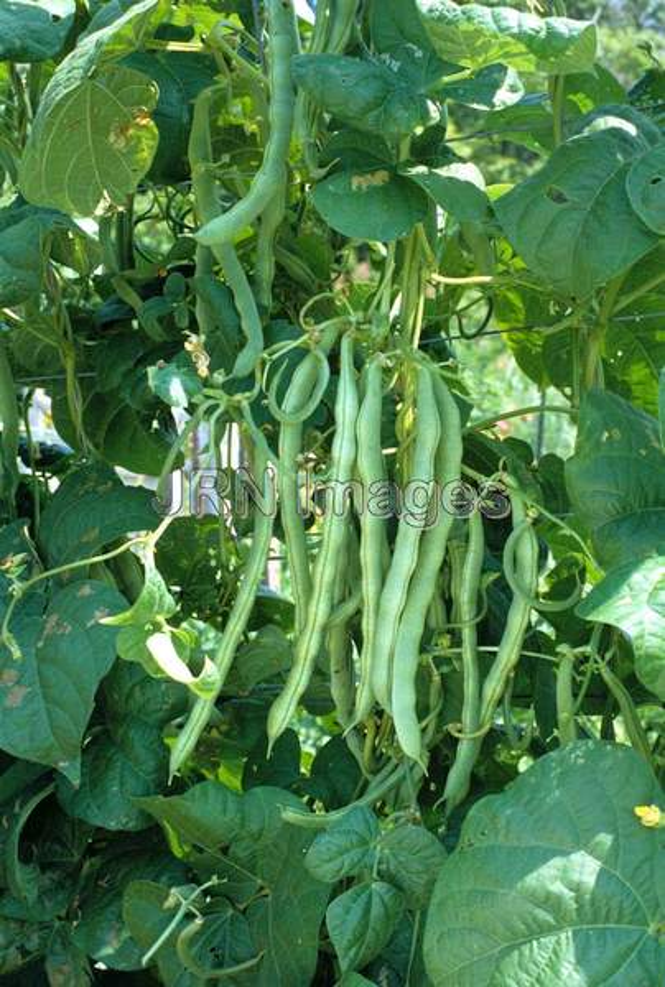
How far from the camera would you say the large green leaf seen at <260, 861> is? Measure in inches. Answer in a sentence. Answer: The camera sees the large green leaf seen at <260, 861> at a depth of 42.7 inches.
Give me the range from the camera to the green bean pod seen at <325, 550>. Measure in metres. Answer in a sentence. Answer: The estimated depth of the green bean pod seen at <325, 550> from the camera is 0.998 metres.
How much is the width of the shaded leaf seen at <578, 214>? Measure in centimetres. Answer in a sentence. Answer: Side to side, the width of the shaded leaf seen at <578, 214> is about 7.6 centimetres.
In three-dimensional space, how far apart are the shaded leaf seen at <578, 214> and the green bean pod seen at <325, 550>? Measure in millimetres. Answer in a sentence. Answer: The vector from the shaded leaf seen at <578, 214> to the green bean pod seen at <325, 550> has a length of 196 millimetres.
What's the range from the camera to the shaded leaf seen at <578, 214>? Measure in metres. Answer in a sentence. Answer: The range from the camera to the shaded leaf seen at <578, 214> is 1.030 metres.
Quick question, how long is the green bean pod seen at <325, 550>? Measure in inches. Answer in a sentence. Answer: Judging from the image, the green bean pod seen at <325, 550> is about 7.3 inches long.
